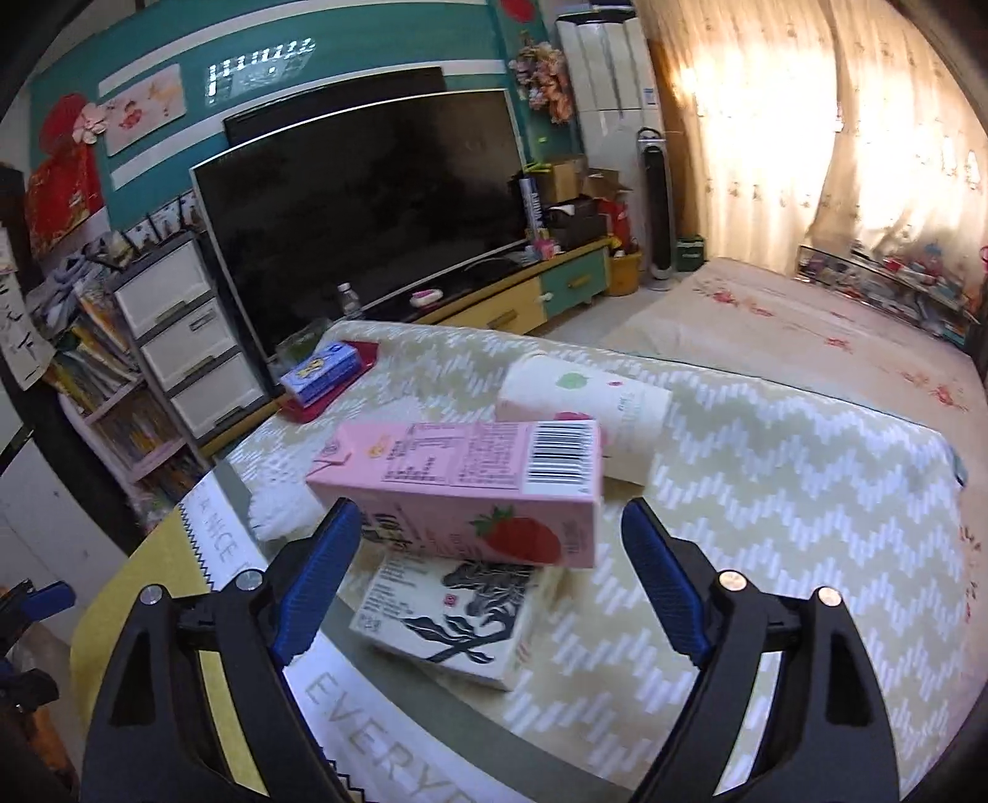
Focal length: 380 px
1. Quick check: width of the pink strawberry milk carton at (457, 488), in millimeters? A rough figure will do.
56 millimeters.
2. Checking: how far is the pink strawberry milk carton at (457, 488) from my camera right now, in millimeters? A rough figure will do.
126 millimeters.
